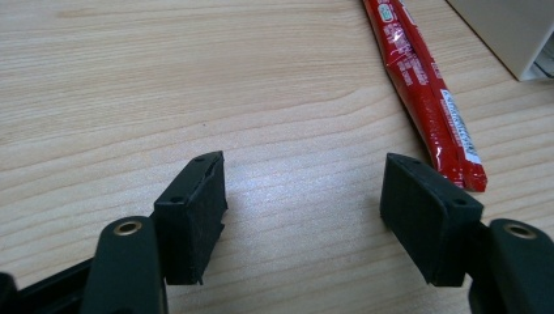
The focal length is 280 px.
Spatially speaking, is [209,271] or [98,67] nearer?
[209,271]

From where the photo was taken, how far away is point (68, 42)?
153 mm

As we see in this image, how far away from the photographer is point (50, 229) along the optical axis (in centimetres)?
10.3

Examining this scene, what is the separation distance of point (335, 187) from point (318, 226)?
0.058ft

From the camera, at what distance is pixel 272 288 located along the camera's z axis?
0.310 feet

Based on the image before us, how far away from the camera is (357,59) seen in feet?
0.488

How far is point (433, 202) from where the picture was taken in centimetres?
6.7

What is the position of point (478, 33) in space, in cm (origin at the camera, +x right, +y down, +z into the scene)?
(11.2, -6.9, 15.7)

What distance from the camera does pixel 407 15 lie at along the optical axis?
147 mm

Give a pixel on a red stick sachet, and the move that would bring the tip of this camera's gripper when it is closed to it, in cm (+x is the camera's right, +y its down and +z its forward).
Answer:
[423, 104], offset (5.2, -3.0, 0.5)

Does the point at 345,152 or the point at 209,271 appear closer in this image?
the point at 209,271

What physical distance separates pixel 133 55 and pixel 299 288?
0.138 m

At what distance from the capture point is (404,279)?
0.097 m

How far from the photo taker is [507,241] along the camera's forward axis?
0.178 feet

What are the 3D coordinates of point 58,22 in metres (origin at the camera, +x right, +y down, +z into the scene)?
(-0.125, -0.077, 0.161)

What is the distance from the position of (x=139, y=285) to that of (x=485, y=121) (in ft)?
0.491

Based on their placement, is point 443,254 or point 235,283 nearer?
point 443,254
